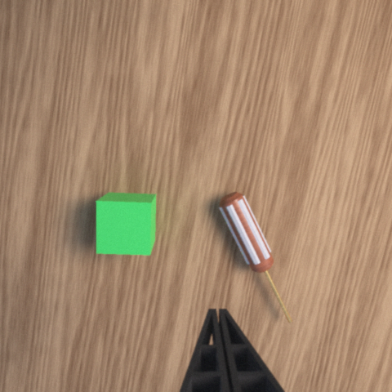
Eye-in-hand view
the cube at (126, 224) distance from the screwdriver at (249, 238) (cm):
9.5
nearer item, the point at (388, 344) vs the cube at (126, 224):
cube at (126, 224)
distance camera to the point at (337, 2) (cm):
25.5
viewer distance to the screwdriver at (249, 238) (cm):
26.2
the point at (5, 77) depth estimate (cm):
25.7
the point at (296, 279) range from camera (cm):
29.1
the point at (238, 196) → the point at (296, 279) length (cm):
9.5
